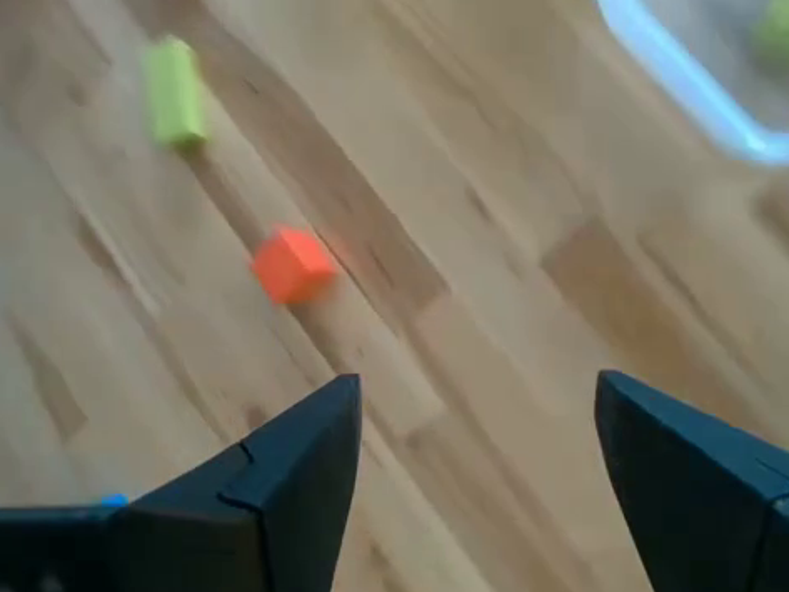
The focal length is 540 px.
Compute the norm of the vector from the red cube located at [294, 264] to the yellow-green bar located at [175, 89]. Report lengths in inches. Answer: The distance from the red cube located at [294, 264] to the yellow-green bar located at [175, 89] is 5.7 in.
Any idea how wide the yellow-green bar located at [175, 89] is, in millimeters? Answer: A gripper closing on the yellow-green bar located at [175, 89] needs an opening of about 36 mm.
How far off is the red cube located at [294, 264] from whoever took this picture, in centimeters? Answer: The red cube located at [294, 264] has a depth from the camera of 29.6 cm.
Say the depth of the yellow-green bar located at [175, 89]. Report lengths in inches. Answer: Measured from the camera, the yellow-green bar located at [175, 89] is 13.2 in away.
